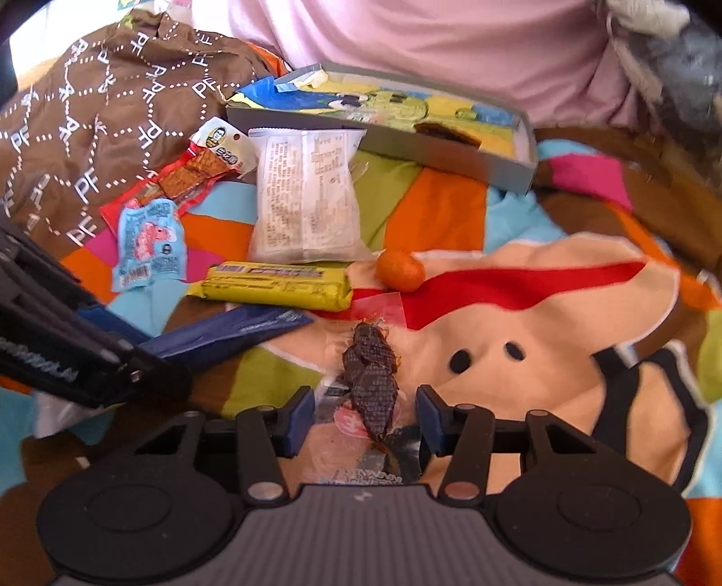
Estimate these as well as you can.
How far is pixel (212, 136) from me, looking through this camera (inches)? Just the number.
11.2

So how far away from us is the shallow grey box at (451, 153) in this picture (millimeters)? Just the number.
279

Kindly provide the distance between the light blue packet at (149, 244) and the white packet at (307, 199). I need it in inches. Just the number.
5.2

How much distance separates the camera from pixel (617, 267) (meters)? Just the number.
0.196

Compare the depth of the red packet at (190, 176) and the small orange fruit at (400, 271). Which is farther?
red packet

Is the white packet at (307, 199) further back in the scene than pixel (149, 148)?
No

